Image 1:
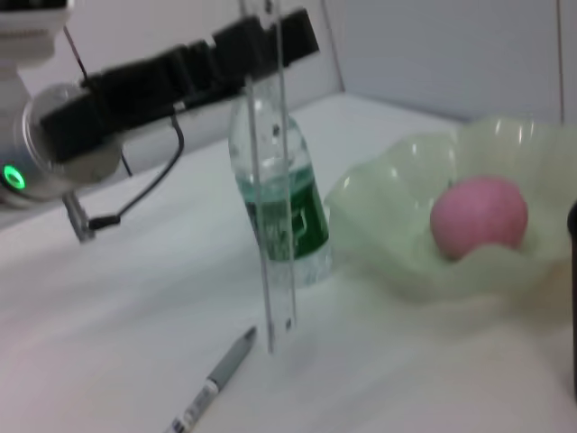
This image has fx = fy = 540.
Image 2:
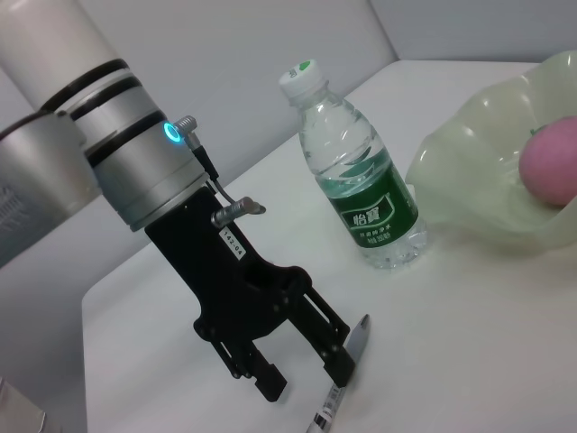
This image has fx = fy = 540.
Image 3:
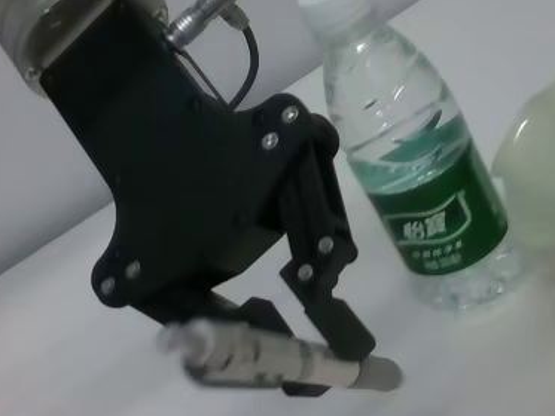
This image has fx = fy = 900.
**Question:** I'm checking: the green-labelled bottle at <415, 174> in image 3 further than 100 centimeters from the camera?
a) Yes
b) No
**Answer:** b

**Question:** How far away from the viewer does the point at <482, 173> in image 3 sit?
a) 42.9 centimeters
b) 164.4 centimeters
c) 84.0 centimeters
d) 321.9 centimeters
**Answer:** a

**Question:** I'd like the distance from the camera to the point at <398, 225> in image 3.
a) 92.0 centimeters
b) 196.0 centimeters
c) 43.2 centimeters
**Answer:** c

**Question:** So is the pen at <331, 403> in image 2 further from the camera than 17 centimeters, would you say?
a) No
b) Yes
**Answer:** b

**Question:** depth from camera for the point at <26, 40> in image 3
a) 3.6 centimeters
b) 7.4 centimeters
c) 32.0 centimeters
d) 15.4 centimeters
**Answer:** c

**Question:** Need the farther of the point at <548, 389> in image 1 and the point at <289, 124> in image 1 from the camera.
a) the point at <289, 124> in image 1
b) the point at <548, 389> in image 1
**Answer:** a

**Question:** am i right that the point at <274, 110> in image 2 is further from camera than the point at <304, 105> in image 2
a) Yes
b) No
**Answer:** a

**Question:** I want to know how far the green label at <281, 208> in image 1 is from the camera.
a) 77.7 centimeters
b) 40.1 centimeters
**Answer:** b

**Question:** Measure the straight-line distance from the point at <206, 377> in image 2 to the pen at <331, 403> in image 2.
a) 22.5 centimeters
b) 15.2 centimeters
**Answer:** b

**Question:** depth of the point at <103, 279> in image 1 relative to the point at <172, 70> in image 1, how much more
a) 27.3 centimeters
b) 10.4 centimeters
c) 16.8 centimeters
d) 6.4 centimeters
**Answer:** a

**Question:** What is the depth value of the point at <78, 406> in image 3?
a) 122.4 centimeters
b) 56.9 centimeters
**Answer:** b

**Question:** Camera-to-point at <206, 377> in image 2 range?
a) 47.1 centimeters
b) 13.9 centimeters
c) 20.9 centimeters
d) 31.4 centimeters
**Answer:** a

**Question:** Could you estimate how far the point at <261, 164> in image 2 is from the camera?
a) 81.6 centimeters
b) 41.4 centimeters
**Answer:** a

